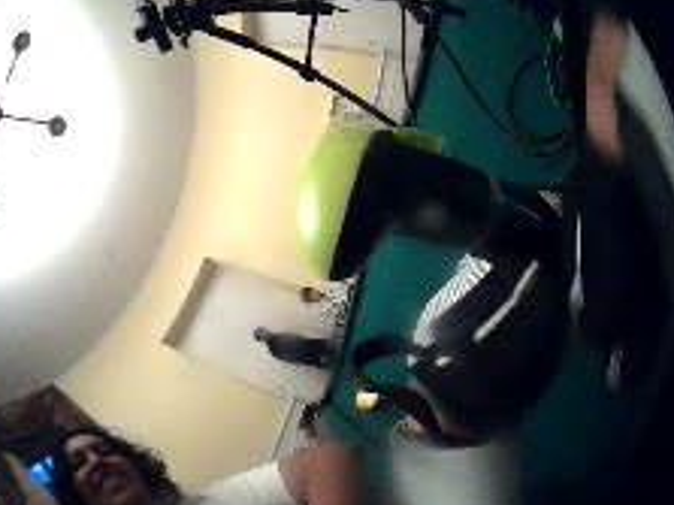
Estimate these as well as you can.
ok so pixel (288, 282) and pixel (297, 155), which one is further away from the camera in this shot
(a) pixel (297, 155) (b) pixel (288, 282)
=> b
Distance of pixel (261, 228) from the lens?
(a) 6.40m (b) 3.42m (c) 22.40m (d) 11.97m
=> b
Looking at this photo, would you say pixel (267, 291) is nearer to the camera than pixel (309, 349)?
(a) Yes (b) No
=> b
